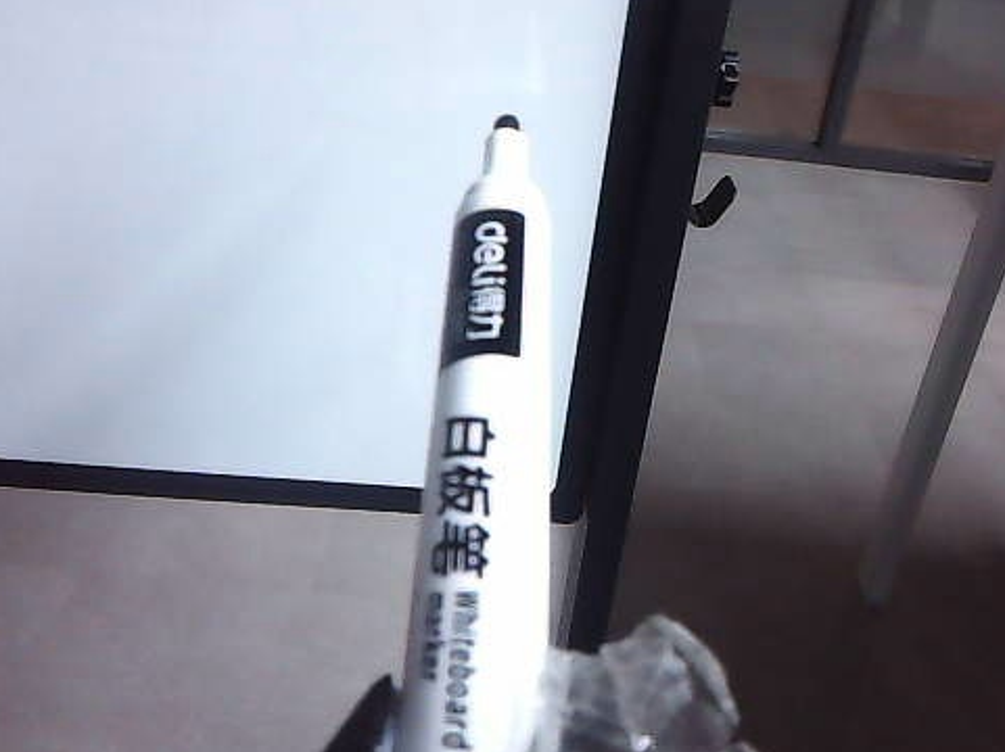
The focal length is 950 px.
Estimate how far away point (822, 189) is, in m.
3.117
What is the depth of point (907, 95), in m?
3.142
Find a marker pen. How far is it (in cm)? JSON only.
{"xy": [477, 473], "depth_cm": 9.9}
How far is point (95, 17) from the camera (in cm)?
36.3
